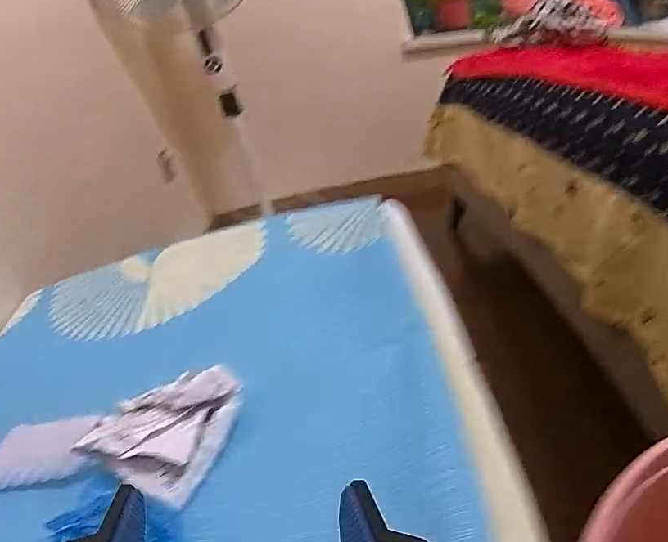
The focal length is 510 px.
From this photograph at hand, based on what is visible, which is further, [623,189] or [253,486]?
[623,189]

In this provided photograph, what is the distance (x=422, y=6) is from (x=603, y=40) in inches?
36.42

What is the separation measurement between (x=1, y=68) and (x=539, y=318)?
104.0 centimetres

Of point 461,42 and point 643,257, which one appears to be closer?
point 643,257

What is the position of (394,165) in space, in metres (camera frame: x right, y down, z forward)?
(0.202, -0.344, 1.604)

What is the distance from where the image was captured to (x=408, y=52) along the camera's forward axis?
1467 mm

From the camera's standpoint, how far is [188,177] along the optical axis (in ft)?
4.867

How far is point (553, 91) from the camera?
1.866ft

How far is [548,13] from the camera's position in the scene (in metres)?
0.809

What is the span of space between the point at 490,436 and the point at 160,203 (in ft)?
3.668

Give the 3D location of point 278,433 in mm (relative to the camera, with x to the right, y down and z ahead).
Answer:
(-29, 88, 263)

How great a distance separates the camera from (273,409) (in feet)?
0.926

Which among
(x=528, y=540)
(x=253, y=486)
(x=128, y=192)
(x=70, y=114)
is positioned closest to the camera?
(x=528, y=540)

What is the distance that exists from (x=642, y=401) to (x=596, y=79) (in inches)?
13.71

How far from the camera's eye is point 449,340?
29.9 centimetres

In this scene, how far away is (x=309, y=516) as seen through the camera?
0.206m

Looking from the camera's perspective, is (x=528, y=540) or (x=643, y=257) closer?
(x=528, y=540)

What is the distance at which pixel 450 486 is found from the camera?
0.646 feet

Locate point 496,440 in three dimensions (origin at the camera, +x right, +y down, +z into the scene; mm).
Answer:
(79, 76, 221)

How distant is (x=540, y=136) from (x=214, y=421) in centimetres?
56.6

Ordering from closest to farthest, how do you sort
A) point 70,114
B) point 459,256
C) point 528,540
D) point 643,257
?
point 528,540
point 643,257
point 70,114
point 459,256

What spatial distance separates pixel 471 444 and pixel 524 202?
1.904ft

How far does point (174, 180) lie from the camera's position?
135.0 cm
